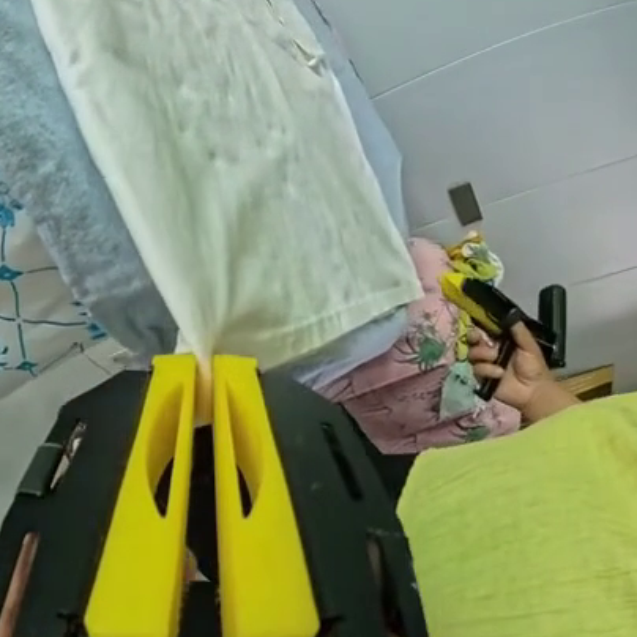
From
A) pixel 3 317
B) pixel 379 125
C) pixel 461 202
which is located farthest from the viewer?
pixel 461 202

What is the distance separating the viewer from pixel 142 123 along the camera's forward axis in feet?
0.843

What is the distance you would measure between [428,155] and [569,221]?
868 millimetres

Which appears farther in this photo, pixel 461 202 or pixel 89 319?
pixel 461 202

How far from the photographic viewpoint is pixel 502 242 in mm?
2265

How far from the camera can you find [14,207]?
20.6 centimetres

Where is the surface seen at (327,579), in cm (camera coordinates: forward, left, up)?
(6.7, -0.3, -4.2)

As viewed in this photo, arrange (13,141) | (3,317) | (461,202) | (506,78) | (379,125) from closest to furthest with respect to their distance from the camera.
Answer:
(13,141) → (3,317) → (379,125) → (506,78) → (461,202)

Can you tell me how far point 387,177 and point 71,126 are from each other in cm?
95.7

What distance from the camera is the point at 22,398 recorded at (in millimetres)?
1038

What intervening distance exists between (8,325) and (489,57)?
1.985m

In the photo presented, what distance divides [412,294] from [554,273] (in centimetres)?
192.4

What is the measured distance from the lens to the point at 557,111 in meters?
1.785

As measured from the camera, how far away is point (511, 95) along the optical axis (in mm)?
1755

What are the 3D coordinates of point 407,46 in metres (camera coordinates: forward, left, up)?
(1.629, -0.407, 1.068)

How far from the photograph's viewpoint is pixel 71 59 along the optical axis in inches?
8.98

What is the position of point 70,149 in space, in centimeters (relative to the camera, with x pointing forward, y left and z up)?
(21.6, 13.4, 10.1)

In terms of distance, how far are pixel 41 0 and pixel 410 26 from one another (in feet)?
5.678

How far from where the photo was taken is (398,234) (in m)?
0.940

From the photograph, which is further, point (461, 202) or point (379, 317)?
point (461, 202)

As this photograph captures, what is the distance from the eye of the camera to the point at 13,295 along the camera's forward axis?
0.260 metres

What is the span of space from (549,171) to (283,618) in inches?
92.74
